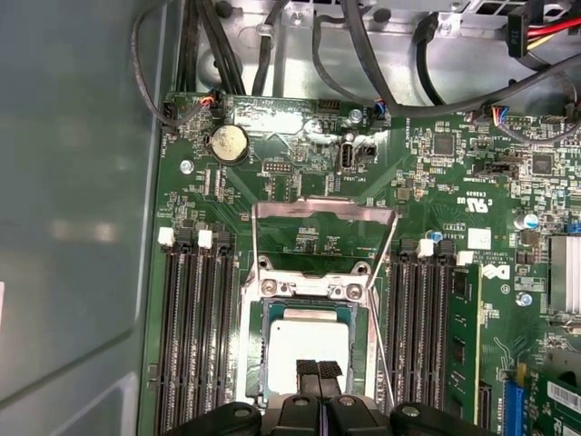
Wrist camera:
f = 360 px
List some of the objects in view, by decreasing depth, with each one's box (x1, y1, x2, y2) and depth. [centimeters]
black cable: [252, 0, 290, 96]; 22.3 cm
black cable: [198, 3, 236, 94]; 21.8 cm
black cable: [198, 0, 246, 94]; 21.5 cm
black cable: [412, 13, 445, 105]; 21.5 cm
black memory slot: [393, 262, 412, 403]; 19.9 cm
black memory slot: [212, 247, 233, 408]; 19.8 cm
black memory slot: [430, 257, 453, 409]; 19.8 cm
black memory slot: [410, 258, 431, 402]; 19.7 cm
black memory slot: [401, 263, 419, 401]; 19.7 cm
black memory slot: [193, 249, 215, 418]; 19.7 cm
black memory slot: [176, 254, 197, 424]; 19.3 cm
black memory slot: [155, 253, 180, 434]; 19.3 cm
green expansion card: [139, 96, 581, 436]; 19.2 cm
black cable: [517, 52, 578, 104]; 19.2 cm
blue connector slot: [503, 382, 524, 436]; 19.1 cm
black cable: [497, 120, 581, 145]; 19.0 cm
black cable: [130, 0, 203, 127]; 17.1 cm
black cable: [342, 0, 581, 118]; 14.8 cm

